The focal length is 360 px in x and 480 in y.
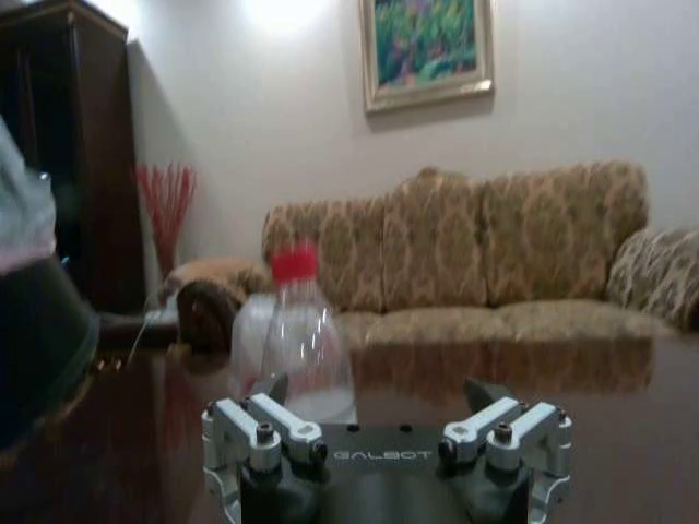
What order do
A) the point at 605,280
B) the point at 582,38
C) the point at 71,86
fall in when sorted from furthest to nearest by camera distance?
the point at 71,86 > the point at 582,38 > the point at 605,280

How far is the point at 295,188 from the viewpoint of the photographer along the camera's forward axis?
2.480 meters

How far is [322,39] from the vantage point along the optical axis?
93.98 inches

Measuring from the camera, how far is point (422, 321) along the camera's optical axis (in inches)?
57.68

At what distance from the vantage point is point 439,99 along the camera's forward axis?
2.220 meters

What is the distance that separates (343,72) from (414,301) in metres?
1.269

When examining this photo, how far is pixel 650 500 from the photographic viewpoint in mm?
336

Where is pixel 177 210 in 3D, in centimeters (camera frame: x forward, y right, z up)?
(257.1, -126.7, 32.1)

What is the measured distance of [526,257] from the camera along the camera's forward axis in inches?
70.31

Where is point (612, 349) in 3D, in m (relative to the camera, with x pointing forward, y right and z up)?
(0.780, 0.579, -0.135)

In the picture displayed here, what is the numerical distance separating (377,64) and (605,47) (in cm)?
131.5

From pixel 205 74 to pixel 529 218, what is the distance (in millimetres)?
2310

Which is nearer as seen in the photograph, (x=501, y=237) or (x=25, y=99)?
(x=501, y=237)

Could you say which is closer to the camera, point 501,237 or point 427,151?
point 501,237

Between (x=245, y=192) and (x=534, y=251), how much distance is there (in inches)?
74.83

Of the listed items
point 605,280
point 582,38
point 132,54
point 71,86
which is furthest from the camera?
point 132,54

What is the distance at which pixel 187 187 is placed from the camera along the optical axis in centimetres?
261.8

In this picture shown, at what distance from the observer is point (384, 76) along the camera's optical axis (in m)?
2.295

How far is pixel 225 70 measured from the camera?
2.563 m

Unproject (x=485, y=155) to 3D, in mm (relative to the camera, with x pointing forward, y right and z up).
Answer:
(2185, 826, 526)

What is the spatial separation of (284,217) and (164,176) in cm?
119.8

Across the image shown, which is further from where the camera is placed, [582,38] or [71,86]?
[71,86]

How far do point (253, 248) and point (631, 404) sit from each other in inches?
91.24
